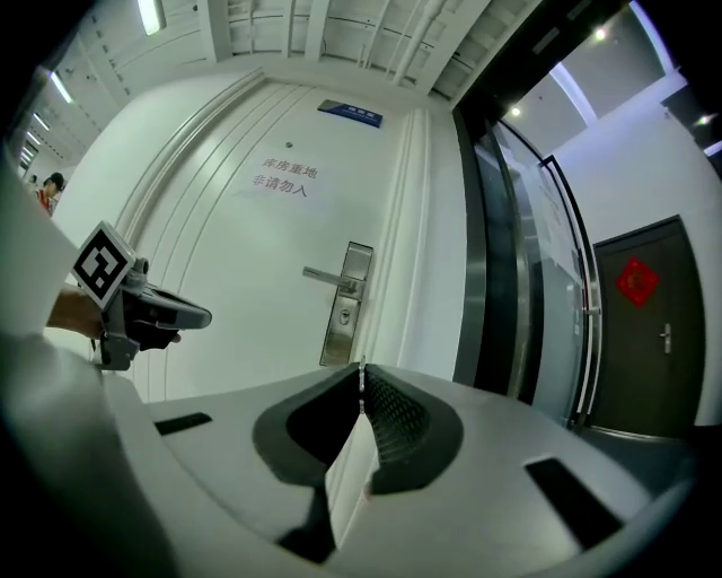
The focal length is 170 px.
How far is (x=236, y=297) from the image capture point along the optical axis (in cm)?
37.4

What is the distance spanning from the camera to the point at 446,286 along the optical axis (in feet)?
1.59

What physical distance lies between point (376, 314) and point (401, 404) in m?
0.35

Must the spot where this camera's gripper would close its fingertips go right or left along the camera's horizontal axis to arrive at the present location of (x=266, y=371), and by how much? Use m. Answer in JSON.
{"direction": "left", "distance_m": 0.230}

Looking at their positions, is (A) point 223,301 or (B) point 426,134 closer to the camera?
(A) point 223,301

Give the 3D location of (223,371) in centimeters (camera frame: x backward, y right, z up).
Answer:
(-33.2, -35.0, -22.0)

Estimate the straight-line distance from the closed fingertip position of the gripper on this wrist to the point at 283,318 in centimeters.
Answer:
35.0

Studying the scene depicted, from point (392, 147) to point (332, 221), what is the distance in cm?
45.2

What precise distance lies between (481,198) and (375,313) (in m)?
0.57

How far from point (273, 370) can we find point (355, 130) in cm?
89.1

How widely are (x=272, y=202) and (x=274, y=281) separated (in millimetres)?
236

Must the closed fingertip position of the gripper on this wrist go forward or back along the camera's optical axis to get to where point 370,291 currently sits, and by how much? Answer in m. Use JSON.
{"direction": "forward", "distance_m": 0.343}

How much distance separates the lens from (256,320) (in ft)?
1.25

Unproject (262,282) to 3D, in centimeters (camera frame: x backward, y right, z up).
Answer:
(-39.9, -25.6, 0.5)

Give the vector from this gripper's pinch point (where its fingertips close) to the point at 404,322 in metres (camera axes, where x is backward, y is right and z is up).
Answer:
(-0.305, 0.110, -0.040)

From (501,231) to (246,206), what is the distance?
30.69 inches

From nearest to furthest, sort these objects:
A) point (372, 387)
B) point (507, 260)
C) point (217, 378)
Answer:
point (372, 387) → point (217, 378) → point (507, 260)

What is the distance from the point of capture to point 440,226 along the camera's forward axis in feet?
1.70

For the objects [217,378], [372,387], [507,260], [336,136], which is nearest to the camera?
[372,387]

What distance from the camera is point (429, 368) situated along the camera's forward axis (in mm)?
427

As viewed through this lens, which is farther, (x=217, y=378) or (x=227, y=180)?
(x=227, y=180)

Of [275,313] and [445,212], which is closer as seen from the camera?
[275,313]

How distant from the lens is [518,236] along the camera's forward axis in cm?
38.6

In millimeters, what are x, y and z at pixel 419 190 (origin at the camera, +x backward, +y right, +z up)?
(-504, 185, 311)

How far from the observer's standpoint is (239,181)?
41.9cm

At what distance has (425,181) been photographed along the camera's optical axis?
0.52 meters

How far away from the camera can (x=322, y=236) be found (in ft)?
1.50
